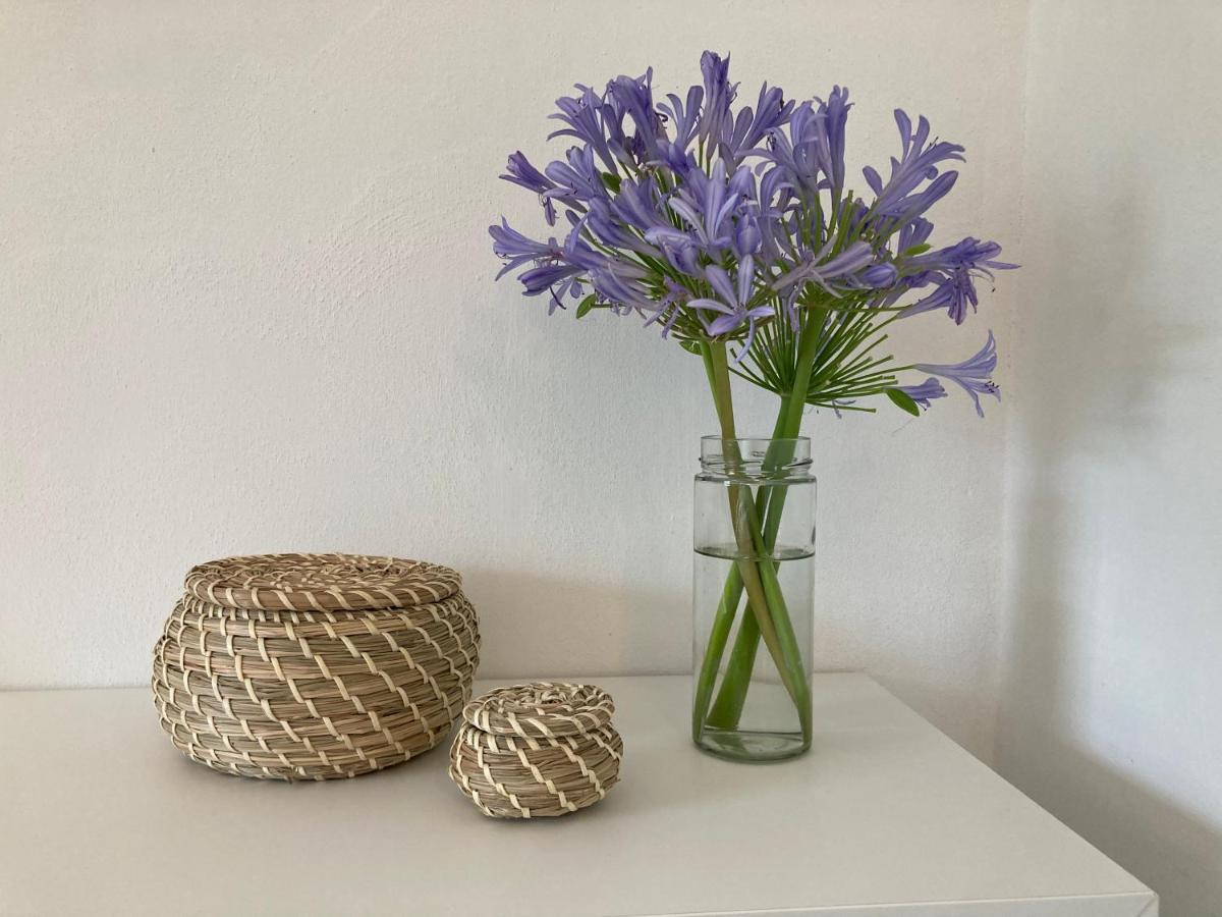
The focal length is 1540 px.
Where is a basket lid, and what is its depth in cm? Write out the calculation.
Location: (320, 583)
Edges: (185, 583), (459, 583)
Size in the image = 459 - 185 = 274 px
Physical size ≈ 15.0 cm
Distance = focal length × physical size / size in the image = 1540 × 15.0 / 274 = 84.3 cm
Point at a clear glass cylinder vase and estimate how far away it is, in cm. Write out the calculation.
Location: (753, 598)
Edges: (751, 759), (756, 439)
Size in the image = √((756 - 751)² + (759 - 439)²) = 320 px
Physical size ≈ 17.8 cm
Distance = focal length × physical size / size in the image = 1540 × 17.8 / 320 = 85.7 cm
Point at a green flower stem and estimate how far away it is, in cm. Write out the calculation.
Location: (771, 527)
Edges: (727, 725), (812, 318)
Size in the image = √((812 - 727)² + (725 - 318)²) = 416 px
Physical size ≈ 23.2 cm
Distance = focal length × physical size / size in the image = 1540 × 23.2 / 416 = 85.9 cm
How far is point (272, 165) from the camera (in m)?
0.965
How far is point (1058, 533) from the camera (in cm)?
97.9
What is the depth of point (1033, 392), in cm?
100.6
